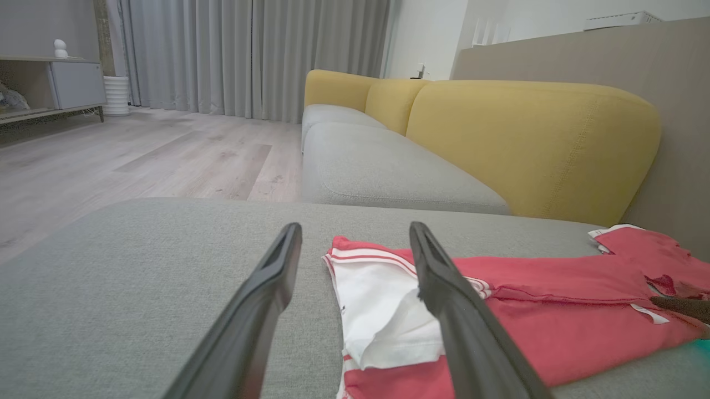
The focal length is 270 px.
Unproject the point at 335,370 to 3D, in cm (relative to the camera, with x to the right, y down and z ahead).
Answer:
(-1.4, 11.7, 19.6)

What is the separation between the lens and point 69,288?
0.230 metres

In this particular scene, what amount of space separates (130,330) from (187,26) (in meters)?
3.930

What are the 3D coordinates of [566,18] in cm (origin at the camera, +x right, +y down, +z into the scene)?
(103.7, -94.5, 125.5)

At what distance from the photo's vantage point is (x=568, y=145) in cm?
65.6

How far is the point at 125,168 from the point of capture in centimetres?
142.2

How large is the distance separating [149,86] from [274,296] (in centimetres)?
420.0

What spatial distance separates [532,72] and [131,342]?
1499 millimetres

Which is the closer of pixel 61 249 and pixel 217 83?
pixel 61 249

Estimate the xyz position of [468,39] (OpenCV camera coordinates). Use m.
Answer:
(0.731, -1.101, 1.701)

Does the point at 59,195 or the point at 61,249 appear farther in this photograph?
the point at 59,195

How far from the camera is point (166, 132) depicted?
2244 millimetres

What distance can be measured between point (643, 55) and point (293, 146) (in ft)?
7.119

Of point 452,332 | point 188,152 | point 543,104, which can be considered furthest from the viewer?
point 188,152

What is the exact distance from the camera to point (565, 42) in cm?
98.3

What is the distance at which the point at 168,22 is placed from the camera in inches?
115.04

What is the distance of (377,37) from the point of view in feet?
11.056

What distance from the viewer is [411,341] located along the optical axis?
19.5 cm

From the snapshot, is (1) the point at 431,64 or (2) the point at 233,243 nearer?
(2) the point at 233,243

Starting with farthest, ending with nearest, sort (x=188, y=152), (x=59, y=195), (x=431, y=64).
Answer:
(x=431, y=64) → (x=188, y=152) → (x=59, y=195)

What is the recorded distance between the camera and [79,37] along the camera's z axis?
2.218 m

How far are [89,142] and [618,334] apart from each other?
260.3cm

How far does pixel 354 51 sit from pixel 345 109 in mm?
1478
